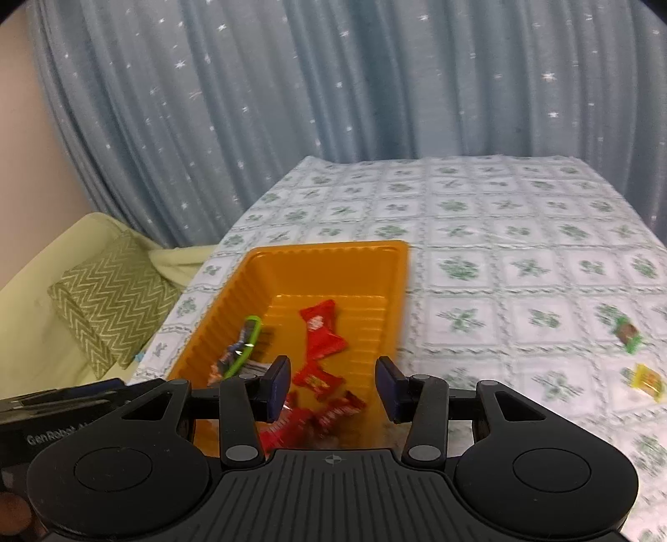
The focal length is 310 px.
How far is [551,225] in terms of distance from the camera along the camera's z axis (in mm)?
402

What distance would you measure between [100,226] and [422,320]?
128.1 cm

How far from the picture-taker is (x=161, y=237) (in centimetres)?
120.4

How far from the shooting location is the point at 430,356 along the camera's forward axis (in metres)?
0.305

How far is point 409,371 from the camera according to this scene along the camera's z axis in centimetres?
29.8

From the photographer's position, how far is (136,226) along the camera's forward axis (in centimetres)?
118.2

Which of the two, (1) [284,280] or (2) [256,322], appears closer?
(2) [256,322]

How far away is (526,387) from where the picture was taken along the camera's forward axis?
0.245 metres

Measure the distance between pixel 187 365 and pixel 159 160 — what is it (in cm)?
100.6

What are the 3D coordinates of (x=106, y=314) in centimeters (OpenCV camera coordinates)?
(-76.2, 8.6, 84.9)

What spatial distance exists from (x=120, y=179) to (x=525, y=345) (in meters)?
1.393

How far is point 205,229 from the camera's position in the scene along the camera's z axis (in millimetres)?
1165

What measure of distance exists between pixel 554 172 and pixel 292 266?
0.614 metres

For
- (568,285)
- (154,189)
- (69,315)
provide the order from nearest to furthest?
(568,285)
(69,315)
(154,189)

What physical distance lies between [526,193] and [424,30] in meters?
0.433

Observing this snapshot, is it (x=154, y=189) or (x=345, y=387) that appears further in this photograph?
(x=154, y=189)

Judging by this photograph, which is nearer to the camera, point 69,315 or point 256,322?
point 256,322

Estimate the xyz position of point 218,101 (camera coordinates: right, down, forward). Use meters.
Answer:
(-0.343, -0.563, 0.770)

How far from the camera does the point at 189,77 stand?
0.701 metres

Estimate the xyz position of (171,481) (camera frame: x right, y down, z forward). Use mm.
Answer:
(-30, 36, 44)

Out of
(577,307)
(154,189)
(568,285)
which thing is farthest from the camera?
(154,189)

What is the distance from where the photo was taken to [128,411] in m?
0.066

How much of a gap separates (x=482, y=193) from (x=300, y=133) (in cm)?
53.7
